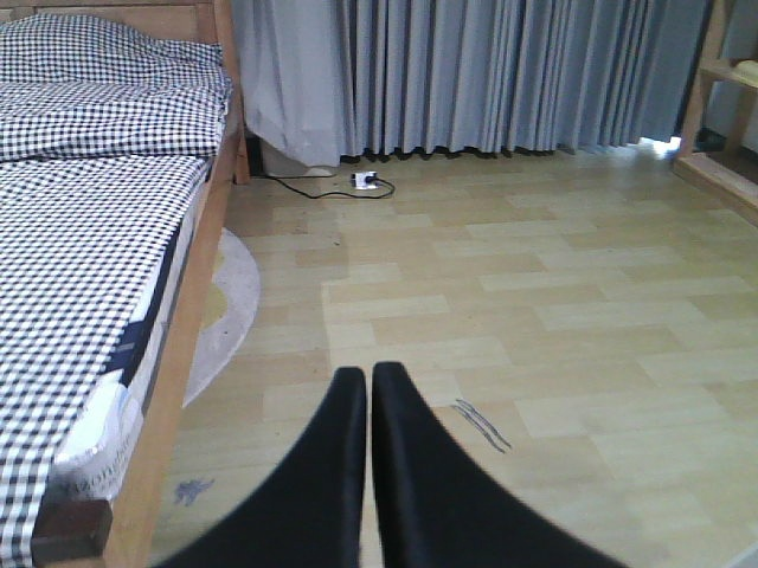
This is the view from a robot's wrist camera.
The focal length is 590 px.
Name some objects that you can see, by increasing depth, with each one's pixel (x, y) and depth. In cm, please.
1. wooden bed: [91, 534]; 64.5 cm
2. checkered blanket: [81, 240]; 111.8 cm
3. round rug: [231, 305]; 177.8 cm
4. checkered blanket: [71, 85]; 179.0 cm
5. gray curtain: [325, 81]; 251.9 cm
6. wooden shelf: [731, 175]; 254.2 cm
7. white power strip: [361, 180]; 261.6 cm

